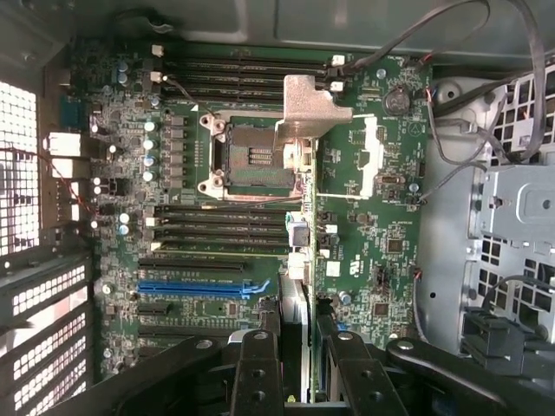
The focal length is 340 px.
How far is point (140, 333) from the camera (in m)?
0.30
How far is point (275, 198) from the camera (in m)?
0.29
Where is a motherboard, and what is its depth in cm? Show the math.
Pixel: (222, 204)
Endpoints: (86, 207), (418, 216)
Size in pixels = √((418 - 86)² + (216 - 207)²) = 332 px
Real size ≈ 28.6 cm
Depth = focal length · real size / size in pixels = 340 · 28.6 / 332 = 29.3 cm
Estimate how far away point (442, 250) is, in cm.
32.1
